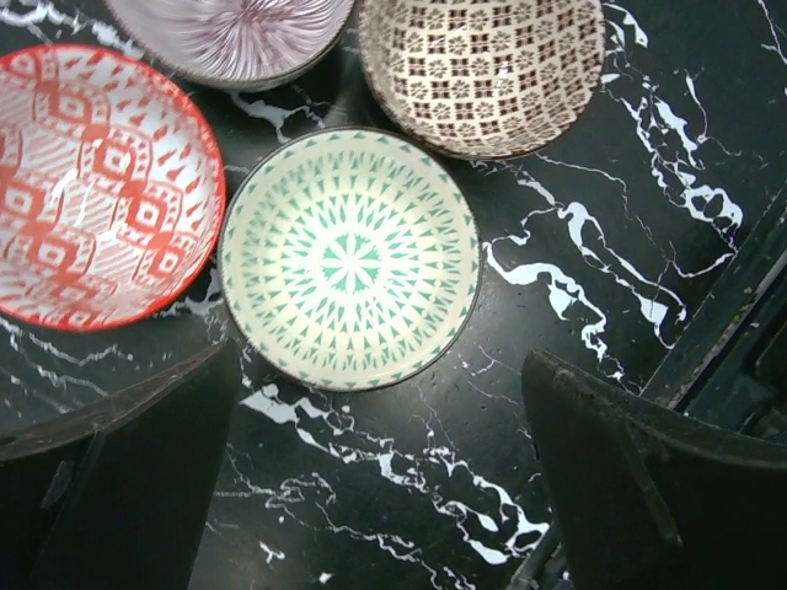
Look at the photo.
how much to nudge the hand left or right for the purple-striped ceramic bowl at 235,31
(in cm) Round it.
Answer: 8 cm left
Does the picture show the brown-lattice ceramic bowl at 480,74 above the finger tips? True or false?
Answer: true
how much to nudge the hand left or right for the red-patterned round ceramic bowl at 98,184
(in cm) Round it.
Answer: 14 cm left
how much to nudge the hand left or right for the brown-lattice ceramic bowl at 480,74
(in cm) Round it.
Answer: 5 cm right
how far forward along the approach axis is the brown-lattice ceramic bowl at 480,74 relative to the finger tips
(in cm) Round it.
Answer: 18 cm
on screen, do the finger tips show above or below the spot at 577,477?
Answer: above
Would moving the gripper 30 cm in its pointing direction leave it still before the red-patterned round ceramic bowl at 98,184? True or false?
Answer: false
